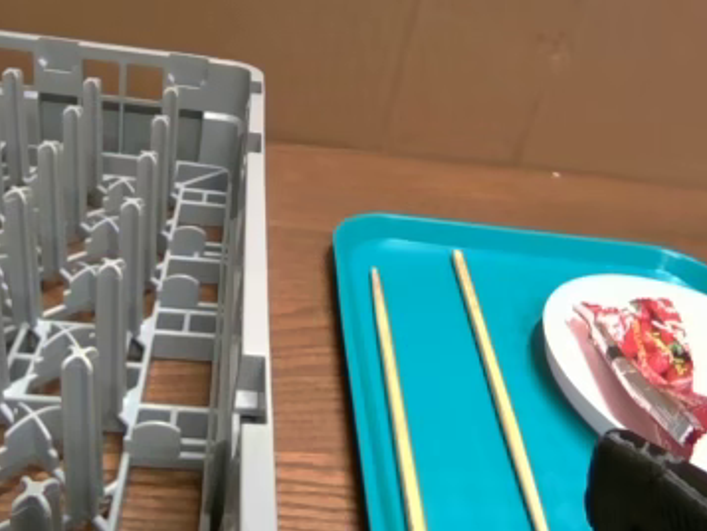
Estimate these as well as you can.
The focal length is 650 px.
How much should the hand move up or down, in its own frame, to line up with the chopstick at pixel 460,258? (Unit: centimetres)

Down by 14.9 centimetres

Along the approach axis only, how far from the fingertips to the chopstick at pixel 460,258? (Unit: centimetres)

Around 33.1 centimetres

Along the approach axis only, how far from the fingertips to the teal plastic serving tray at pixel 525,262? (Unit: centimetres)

Around 34.7 centimetres

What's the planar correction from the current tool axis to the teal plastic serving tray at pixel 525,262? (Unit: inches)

Right by 7.1 inches, down by 6.3 inches

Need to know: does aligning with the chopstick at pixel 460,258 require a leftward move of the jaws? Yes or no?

No

